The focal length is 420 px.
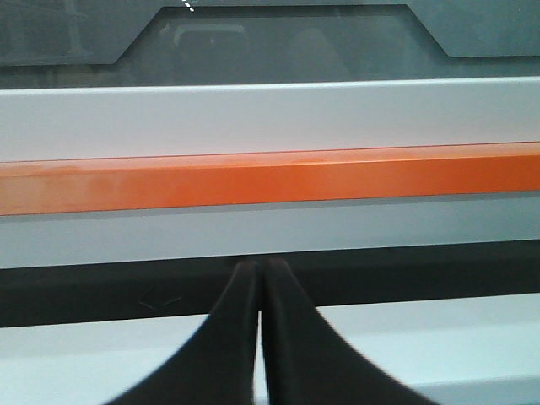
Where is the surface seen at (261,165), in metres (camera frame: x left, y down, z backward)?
(0.000, -0.009, -0.211)

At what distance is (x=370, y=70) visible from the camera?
94.3cm

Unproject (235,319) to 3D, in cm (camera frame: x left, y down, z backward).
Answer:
(0.5, 2.7, -8.4)

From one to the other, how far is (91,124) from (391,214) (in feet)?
0.57

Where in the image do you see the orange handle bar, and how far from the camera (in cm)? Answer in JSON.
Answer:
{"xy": [270, 177], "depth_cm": 21.2}

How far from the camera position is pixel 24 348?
0.779 feet

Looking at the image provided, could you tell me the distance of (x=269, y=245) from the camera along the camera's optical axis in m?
0.24

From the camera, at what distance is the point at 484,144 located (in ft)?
0.78

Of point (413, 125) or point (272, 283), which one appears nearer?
point (272, 283)

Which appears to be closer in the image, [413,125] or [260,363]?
[260,363]

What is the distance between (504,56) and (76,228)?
1.02 metres

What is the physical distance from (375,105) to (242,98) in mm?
72

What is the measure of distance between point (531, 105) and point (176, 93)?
196mm

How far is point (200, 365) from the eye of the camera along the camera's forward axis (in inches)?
2.68

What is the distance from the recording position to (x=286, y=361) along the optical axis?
0.227 ft

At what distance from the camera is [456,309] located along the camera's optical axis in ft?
0.85

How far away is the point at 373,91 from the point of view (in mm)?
224
